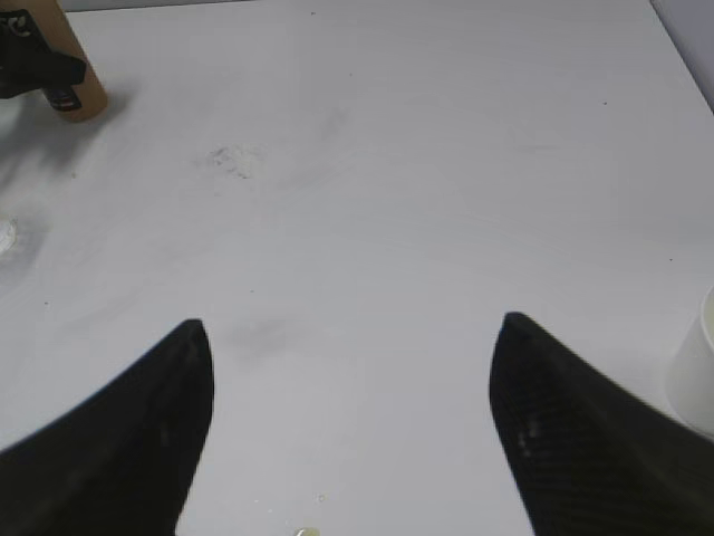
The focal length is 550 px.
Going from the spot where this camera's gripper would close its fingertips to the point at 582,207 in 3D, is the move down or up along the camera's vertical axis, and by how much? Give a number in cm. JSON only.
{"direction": "up", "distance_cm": 5.6}

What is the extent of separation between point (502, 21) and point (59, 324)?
0.50 meters

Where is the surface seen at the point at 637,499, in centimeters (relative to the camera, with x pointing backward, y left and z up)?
(-6.9, -3.5, -3.2)

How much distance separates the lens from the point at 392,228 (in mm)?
419

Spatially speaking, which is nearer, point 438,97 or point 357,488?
point 357,488

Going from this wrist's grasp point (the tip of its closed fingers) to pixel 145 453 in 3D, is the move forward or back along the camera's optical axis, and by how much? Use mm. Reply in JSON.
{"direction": "back", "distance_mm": 39}

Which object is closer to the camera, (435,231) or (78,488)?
(78,488)

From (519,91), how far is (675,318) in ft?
0.82

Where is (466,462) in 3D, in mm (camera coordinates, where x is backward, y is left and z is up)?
(-309, -60, -121)

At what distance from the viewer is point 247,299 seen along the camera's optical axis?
38.8cm

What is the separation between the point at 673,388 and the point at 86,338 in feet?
1.23

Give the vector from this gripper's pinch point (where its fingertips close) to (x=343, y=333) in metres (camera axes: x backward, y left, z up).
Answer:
(-0.244, 0.010, -0.032)

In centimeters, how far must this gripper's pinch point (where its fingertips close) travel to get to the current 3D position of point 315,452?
22.0

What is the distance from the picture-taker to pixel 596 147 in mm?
456

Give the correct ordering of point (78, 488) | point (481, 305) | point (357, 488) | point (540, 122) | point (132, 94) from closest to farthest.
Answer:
point (78, 488) < point (357, 488) < point (481, 305) < point (540, 122) < point (132, 94)

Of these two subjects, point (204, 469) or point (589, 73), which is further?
point (589, 73)

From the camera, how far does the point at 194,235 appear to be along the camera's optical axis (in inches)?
16.91

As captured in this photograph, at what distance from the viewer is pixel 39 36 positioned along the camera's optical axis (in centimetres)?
46.2

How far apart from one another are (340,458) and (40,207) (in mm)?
333

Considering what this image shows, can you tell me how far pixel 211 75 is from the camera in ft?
1.84

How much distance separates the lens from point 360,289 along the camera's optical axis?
38.5 centimetres

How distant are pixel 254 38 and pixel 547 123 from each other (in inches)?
12.69

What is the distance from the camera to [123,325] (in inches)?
15.04

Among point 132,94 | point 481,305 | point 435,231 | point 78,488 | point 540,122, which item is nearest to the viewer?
point 78,488

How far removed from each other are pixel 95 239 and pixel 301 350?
0.656ft

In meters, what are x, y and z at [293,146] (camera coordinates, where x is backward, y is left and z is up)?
(-0.485, 0.058, 0.089)

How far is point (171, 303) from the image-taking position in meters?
0.39
